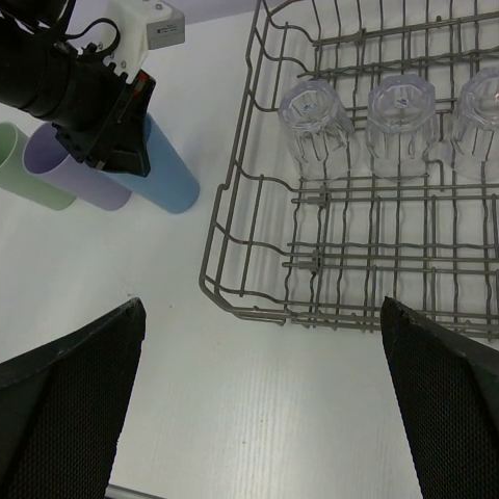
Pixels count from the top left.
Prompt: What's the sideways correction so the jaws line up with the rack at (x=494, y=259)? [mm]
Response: Right 229 mm

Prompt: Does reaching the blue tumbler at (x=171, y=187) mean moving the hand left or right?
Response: Left

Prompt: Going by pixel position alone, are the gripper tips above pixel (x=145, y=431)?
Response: Yes

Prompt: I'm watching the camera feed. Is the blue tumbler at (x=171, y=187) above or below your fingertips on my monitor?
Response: Above

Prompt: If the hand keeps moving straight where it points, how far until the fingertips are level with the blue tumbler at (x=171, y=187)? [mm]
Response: 303 mm

